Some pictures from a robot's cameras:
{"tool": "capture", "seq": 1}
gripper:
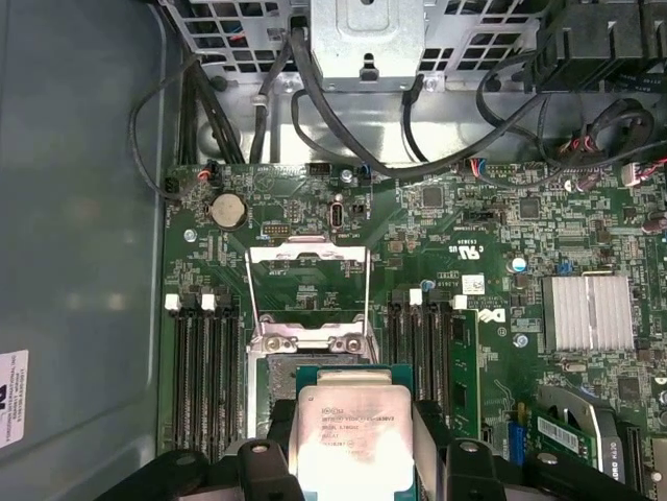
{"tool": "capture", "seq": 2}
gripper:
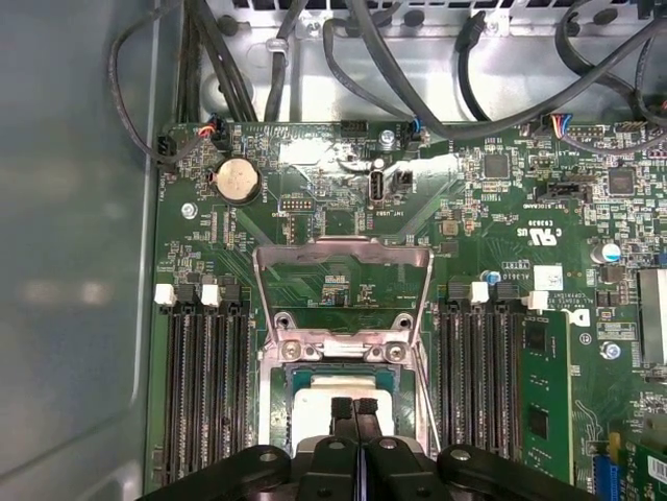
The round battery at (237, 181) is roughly 1.9cm across.
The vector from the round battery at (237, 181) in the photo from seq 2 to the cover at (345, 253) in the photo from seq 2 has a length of 6.0cm.
